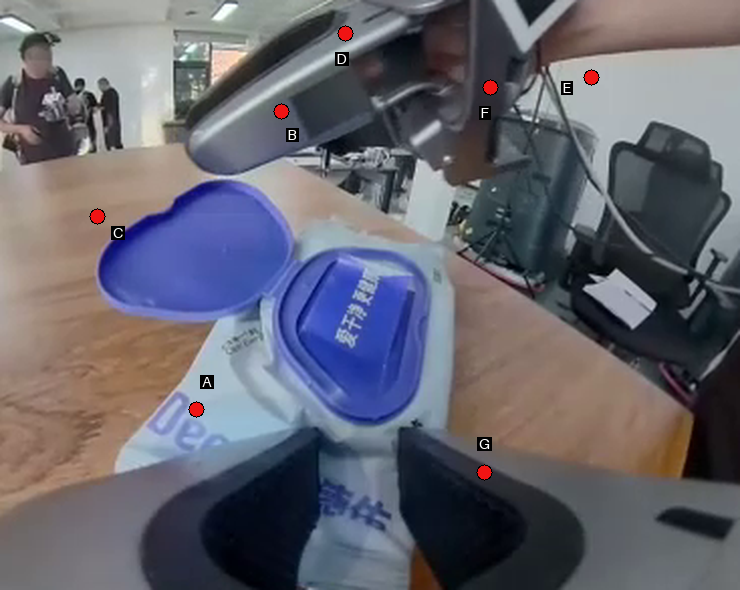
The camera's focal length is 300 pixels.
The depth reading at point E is 1614 millimetres.
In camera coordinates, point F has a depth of 90 millimetres.
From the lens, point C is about 258 millimetres away.
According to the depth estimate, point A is 93 millimetres from the camera.
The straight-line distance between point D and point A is 146 millimetres.
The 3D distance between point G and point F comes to 116 millimetres.
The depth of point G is 59 millimetres.
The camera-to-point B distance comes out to 95 millimetres.
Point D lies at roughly 89 millimetres from the camera.
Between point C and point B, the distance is 315 millimetres.
